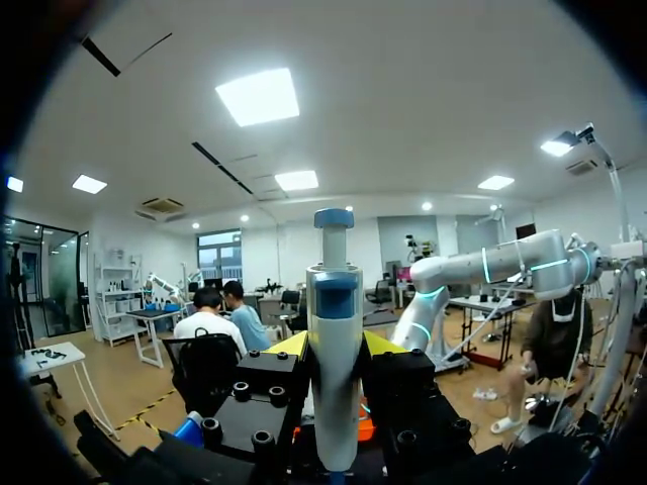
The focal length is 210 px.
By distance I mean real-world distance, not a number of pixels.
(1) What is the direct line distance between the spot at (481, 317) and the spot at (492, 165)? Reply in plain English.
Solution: About 293 cm apart.
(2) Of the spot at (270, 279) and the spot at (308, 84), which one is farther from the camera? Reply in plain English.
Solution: That would be the spot at (270, 279).
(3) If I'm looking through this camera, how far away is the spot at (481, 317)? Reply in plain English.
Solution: It's roughly 347 cm from the lens.
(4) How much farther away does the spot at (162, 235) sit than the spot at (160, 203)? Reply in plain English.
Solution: It's 120 cm deeper.
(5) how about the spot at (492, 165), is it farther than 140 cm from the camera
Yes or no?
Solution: yes
